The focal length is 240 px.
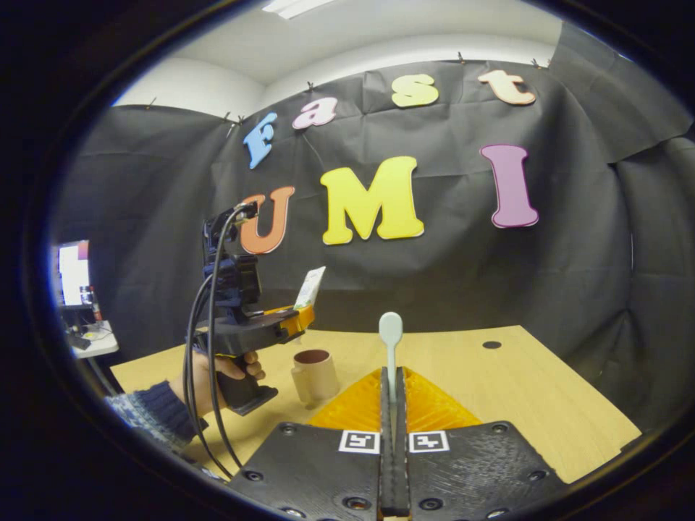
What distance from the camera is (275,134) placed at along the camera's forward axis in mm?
1017

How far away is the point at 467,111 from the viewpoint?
625 millimetres

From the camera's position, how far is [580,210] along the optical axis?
44.1cm

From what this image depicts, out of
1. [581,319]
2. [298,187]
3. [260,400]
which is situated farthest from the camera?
[298,187]

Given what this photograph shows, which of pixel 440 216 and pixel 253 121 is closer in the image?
pixel 440 216

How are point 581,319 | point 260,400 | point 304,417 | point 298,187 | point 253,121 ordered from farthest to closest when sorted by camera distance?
point 253,121, point 298,187, point 581,319, point 304,417, point 260,400

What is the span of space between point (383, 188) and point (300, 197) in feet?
1.159

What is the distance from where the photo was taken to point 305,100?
0.958 metres

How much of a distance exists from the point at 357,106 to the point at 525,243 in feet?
3.065

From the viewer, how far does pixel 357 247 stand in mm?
792

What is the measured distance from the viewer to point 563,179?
460 mm

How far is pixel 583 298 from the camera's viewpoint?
0.446 metres

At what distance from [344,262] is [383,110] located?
735mm

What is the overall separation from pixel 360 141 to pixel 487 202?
1.809 ft

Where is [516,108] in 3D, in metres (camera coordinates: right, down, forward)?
(0.583, -0.680, 0.512)

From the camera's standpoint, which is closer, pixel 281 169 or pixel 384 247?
pixel 384 247

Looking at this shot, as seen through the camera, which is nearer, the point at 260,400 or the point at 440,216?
the point at 260,400

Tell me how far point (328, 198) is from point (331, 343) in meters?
0.582

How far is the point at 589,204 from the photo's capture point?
416 millimetres

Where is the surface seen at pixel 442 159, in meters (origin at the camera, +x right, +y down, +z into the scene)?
(0.302, -0.393, 0.665)

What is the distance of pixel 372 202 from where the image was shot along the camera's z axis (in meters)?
0.771

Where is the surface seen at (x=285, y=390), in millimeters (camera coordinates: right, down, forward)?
(-148, 306, 412)

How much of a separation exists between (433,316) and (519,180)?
0.577 m
